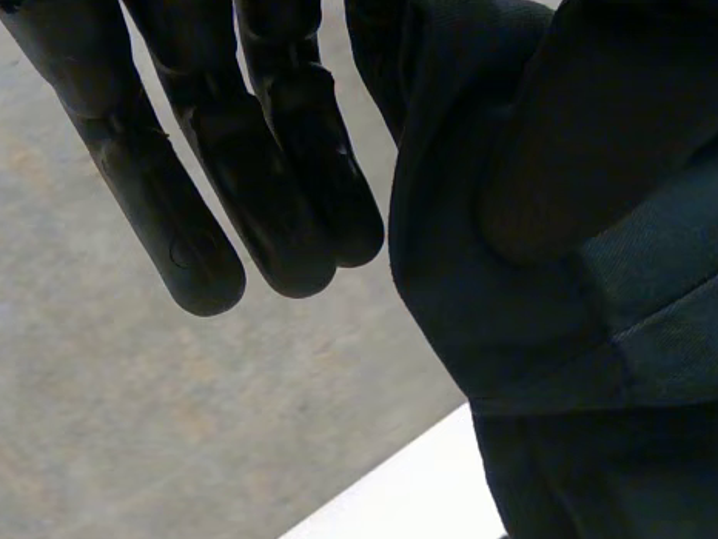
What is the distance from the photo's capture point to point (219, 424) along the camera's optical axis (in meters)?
0.606

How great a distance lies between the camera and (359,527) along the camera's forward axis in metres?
0.546

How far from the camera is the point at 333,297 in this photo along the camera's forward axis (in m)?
0.642

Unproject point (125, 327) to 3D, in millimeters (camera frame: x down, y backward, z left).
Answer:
(56, -583, 226)

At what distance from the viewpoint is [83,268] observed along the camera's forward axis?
1.881 feet

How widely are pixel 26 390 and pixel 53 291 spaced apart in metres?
0.095

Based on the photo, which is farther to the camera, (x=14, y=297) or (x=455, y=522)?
(x=14, y=297)

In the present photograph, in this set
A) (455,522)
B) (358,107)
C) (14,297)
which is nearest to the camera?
(455,522)

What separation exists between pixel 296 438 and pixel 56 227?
0.313m

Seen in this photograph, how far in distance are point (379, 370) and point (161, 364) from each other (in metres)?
0.227

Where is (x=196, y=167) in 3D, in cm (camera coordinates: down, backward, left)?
(-10.1, -60.5, 16.1)

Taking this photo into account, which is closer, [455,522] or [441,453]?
[455,522]

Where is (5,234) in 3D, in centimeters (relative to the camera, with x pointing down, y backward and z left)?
(-3.2, -55.5, 32.4)

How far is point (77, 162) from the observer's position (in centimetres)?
57.3

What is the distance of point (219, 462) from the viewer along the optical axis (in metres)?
0.605

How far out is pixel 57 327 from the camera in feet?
1.857

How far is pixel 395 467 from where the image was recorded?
24.59 inches

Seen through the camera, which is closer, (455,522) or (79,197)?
(455,522)

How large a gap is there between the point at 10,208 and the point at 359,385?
380mm

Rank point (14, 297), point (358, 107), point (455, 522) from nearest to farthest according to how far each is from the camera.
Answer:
point (455, 522), point (14, 297), point (358, 107)

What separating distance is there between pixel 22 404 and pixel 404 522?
0.368 metres

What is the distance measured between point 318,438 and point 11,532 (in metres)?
0.302

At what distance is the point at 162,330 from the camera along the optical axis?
0.592 metres
